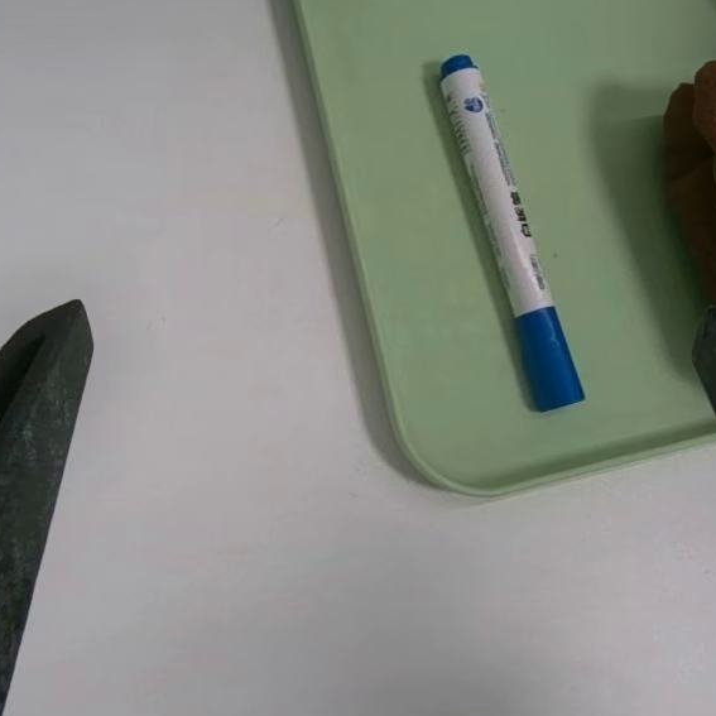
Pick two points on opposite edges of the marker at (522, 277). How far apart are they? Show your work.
Actual span ≈ 14.3 cm
Edges: (456, 55), (561, 407)
Span in pixels = √((561 − 456)² + (407 − 55)²) = 367 px
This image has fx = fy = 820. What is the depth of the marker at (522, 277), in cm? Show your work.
Depth = focal length × actual span ÷ span in pixels = 820 × 14.3 ÷ 367 = 32.0 cm
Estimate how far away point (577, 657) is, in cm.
30.2
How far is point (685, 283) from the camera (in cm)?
34.3
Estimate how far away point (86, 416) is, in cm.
27.6
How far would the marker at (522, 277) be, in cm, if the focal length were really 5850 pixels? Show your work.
Depth = focal length × actual span ÷ span in pixels = 5850 × 14.3 ÷ 367 = 227.9 cm
